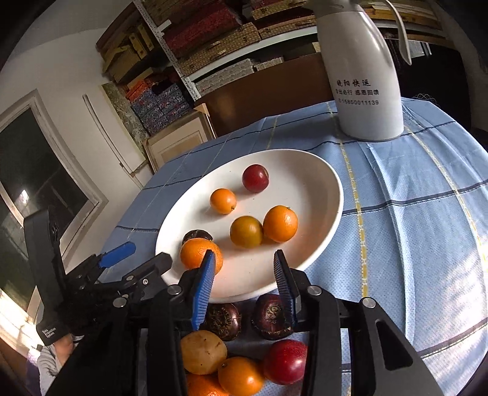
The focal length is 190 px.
| width across the red fruit at [255, 176] | 3.8 centimetres. |
| true width of the smaller orange fruit at [222, 198] | 3.5 centimetres. |
| line length the red fruit at [255, 176] to the smaller orange fruit at [222, 198] | 5.5 centimetres. |
| the white plate camera depth | 25.0 centimetres. |
| the red fruit at [255, 176] camera distance | 26.3 centimetres. |
